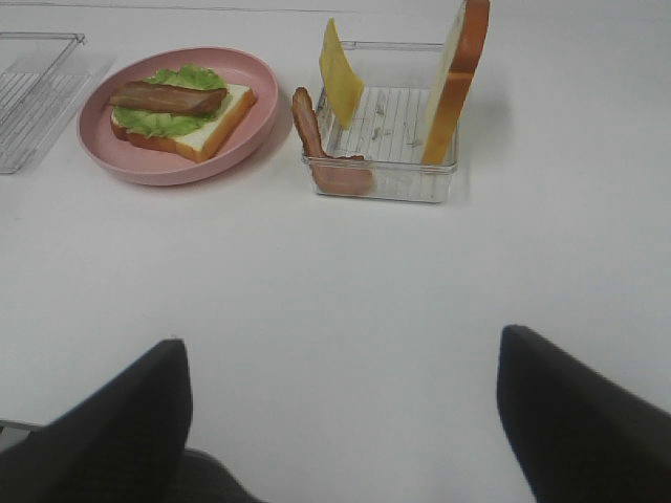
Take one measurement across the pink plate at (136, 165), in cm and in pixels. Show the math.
Real size ≈ 19.9 cm
Edges: (80, 138), (277, 95)
Size in the image = √((277 - 80)² + (138 - 95)²) = 202 px
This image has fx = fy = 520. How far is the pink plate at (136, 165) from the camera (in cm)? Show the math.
Distance from the camera = focal length × real size / size in the image = 520 × 19.9 / 202 = 51.2 cm
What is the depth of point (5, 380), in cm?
38.5
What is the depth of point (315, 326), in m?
0.40
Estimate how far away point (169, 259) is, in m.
0.45
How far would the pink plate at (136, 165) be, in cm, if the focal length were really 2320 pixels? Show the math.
Distance from the camera = focal length × real size / size in the image = 2320 × 19.9 / 202 = 228.6 cm
